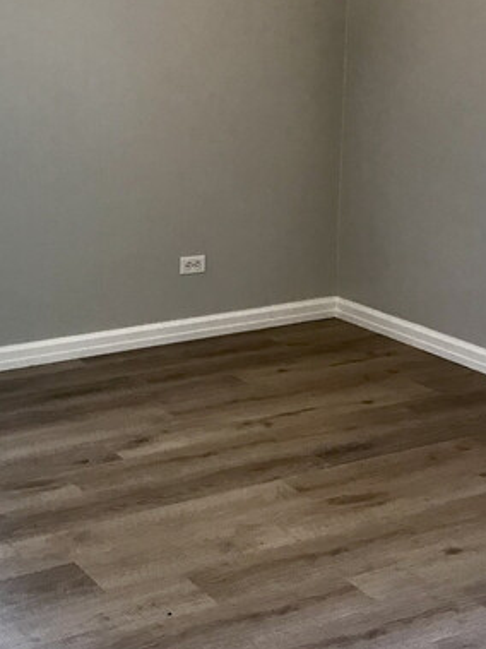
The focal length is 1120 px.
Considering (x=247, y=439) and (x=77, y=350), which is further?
(x=77, y=350)

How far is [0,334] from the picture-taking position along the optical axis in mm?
4505

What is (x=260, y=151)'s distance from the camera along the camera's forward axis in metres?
4.97

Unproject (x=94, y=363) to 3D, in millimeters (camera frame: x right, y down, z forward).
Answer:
(-610, 160, 4608)

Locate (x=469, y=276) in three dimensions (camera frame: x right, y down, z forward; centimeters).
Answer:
(93, -20, 462)

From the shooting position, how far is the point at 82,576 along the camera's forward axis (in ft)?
9.50

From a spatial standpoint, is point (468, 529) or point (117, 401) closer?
point (468, 529)

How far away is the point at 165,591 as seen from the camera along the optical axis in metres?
2.83

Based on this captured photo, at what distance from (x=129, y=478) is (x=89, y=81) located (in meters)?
1.76

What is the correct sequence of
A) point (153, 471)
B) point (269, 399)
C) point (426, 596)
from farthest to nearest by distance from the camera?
point (269, 399), point (153, 471), point (426, 596)

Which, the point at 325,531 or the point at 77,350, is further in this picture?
the point at 77,350

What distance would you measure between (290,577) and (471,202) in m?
2.16

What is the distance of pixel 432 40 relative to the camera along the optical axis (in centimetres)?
463

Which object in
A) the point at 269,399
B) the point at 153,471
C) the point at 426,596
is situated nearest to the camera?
the point at 426,596

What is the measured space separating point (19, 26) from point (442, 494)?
2353 millimetres

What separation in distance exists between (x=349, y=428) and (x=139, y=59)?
5.78 feet

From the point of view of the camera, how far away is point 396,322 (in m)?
5.04

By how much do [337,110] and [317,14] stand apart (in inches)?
17.6

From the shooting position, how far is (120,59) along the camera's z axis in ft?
14.8

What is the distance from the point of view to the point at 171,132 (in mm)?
4706

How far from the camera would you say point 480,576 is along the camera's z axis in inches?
116

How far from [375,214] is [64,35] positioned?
1627 mm

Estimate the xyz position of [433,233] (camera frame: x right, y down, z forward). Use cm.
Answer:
(81, -39, 478)
